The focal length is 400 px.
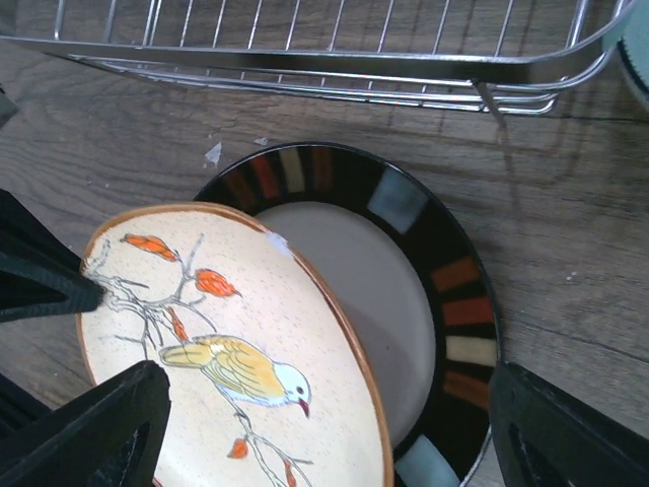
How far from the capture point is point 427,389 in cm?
21.5

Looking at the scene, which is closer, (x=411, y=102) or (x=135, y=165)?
(x=411, y=102)

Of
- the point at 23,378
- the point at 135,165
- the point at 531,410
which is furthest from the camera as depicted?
the point at 23,378

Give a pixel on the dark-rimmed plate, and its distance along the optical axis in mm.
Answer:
[461, 277], 193 mm

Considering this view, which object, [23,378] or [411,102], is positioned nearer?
[411,102]

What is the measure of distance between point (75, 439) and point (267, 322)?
0.123 meters

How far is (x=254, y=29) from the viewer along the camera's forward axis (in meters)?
0.279

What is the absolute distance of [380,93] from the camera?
0.767ft

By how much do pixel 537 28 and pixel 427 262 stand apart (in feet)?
0.429

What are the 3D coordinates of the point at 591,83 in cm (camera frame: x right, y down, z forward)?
(12.9, -7.6, 18.7)

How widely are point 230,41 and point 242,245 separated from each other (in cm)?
18.9

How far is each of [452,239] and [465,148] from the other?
0.054m

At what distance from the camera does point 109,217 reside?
0.341m

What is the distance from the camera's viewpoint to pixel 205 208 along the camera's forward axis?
0.593ft

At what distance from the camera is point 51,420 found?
0.206ft

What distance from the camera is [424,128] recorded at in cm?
22.2

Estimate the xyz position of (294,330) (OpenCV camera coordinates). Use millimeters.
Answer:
(-12, 38, 176)

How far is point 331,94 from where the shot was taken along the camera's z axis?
0.817 ft
